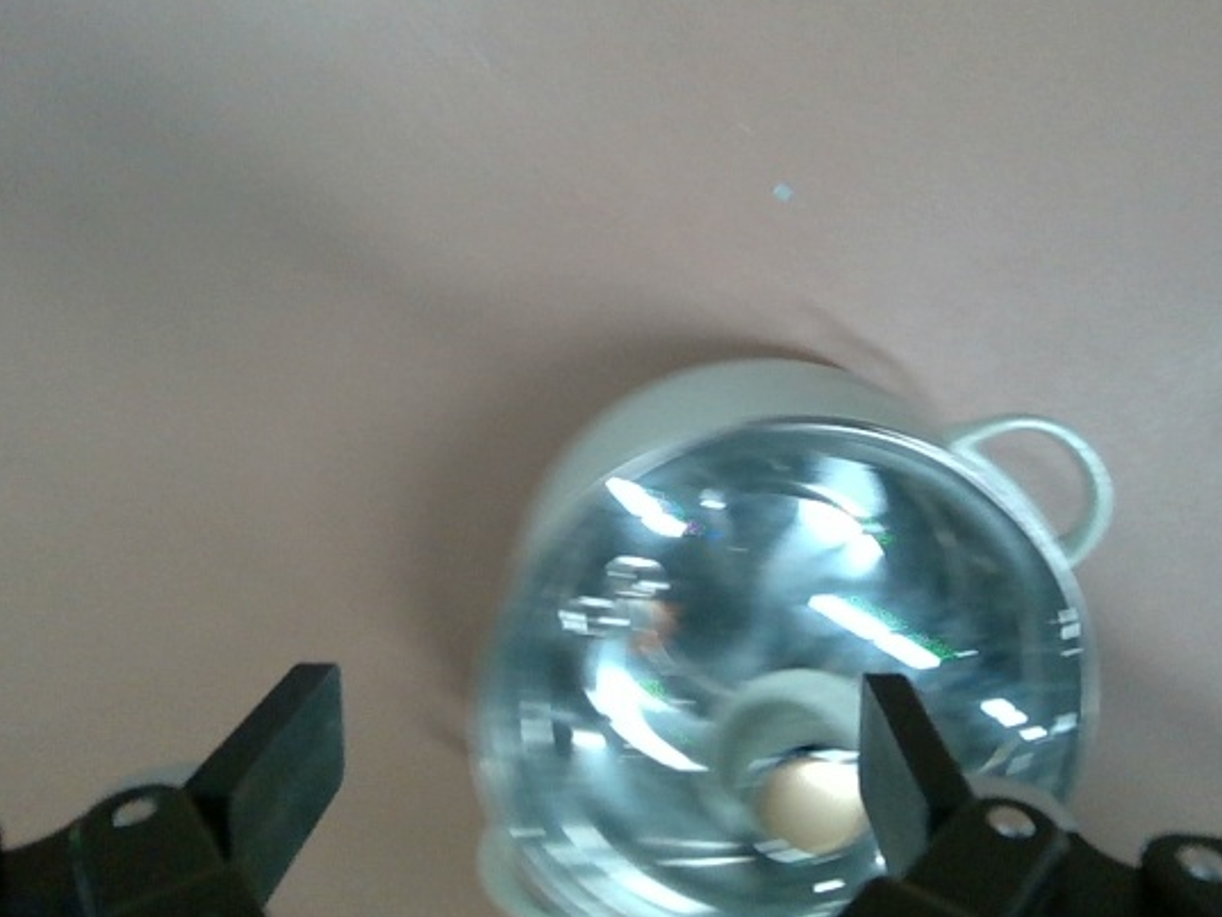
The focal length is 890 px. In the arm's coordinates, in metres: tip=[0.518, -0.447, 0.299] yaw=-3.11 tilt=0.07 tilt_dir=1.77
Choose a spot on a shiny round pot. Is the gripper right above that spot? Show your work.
Shiny round pot: at (679, 585)
Going straight down, the gripper lands at: (624, 483)
Offset right in the picture ≈ 0.020 m
Offset up in the picture ≈ -0.054 m
Picture right, in the arm's axes = (cos(yaw), sin(yaw)) = (cos(-3.11), sin(-3.11)) = (-1.000, -0.032)
Picture up, in the arm's axes = (-sin(yaw), cos(yaw)) = (0.032, -1.000)
Move = offset right × picture right + offset up × picture up = 0.020 × (-1.000, -0.032) + (-0.054) × (0.032, -1.000) = (-0.022, 0.053) m
New position = tip + move = (0.518, -0.447) + (-0.022, 0.053) = (0.496, -0.394) m
Distance to move = √((-0.022)² + 0.053²) = 0.057 m
Lined up (within 0.02 m)? 0.057 ≥ 0.02, so no
